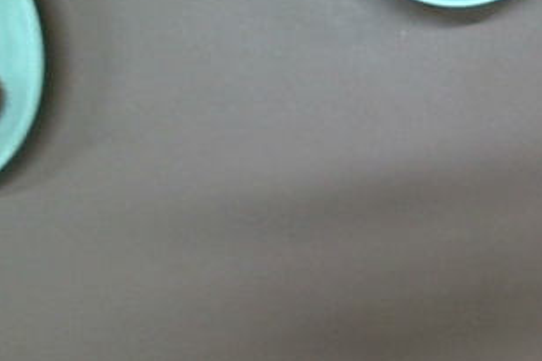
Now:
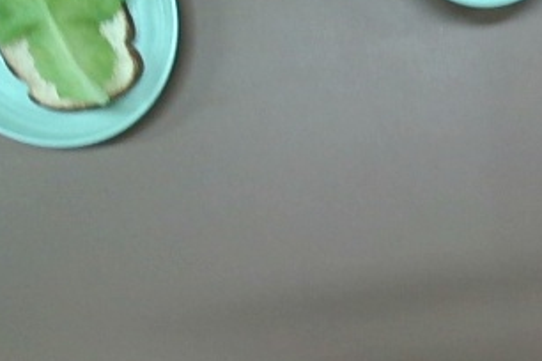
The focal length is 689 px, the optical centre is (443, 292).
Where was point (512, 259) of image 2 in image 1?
[505, 324]
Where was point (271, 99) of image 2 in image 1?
[182, 134]
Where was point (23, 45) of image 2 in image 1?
out of view
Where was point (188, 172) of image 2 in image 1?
[80, 231]
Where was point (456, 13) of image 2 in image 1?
[423, 12]
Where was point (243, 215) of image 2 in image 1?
[157, 282]
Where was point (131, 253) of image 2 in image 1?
[17, 335]
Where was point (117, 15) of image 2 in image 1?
out of view
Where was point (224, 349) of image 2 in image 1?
out of view
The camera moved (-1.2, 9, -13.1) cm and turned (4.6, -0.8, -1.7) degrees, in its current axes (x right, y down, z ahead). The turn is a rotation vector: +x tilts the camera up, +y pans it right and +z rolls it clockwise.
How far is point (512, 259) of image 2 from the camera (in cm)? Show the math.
Match in image 1: (505, 324)
Lens distortion: small
Corrected for the turn = (505, 324) rotated by (-4.6, 0.8, 1.7) degrees = (513, 382)
Shift in y = 382 - 259 = 123 px
Pixels from centre = 382 - 292 = 90 px
Depth = (focal length * move down - pixels from centre * move ahead) / shift = (689 * 9 - 90 * (-13.1)) / 123 = (6201 - (-1179)) / 123 = 7380 / 123 = 60.0 cm
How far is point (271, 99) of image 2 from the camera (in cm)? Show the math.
Match in image 1: (182, 134)
Lens distortion: small
Corrected for the turn = (182, 134) rotated by (-4.6, 0.8, 1.7) degrees = (201, 185)
Shift in y = 185 - 99 = 86 px
Pixels from centre = 185 - 292 = -107 px
Depth = (focal length * move down - pixels from centre * move ahead) / shift = (689 * 9 - (-107) * (-13.1)) / 86 = (6201 - 1401.7) / 86 = 4799.3 / 86 = 55.8 cm
